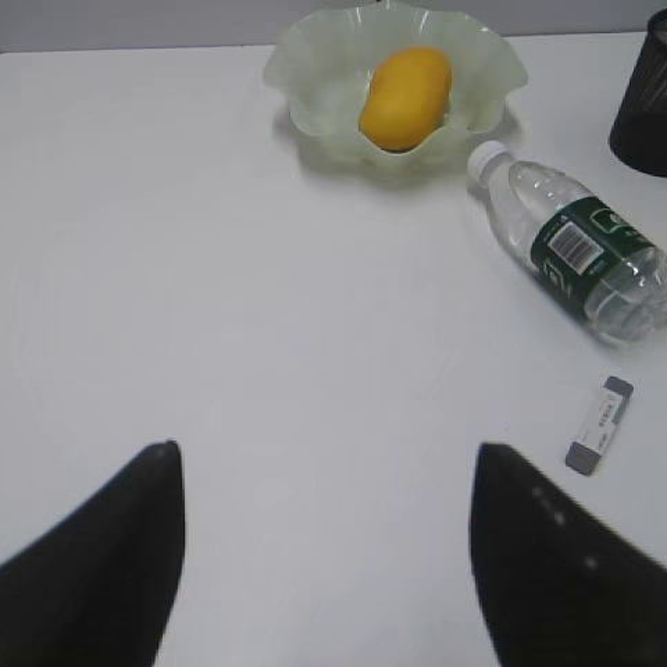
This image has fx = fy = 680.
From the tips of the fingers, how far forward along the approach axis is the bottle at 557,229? Around 32.8 centimeters forward.
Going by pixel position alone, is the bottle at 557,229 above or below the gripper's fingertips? In the frame, the bottle at 557,229 is above the gripper's fingertips.
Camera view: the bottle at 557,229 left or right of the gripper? I'm going with right.
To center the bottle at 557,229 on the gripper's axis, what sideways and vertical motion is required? It's 15.3 centimeters right and 3.4 centimeters down in the gripper's frame.
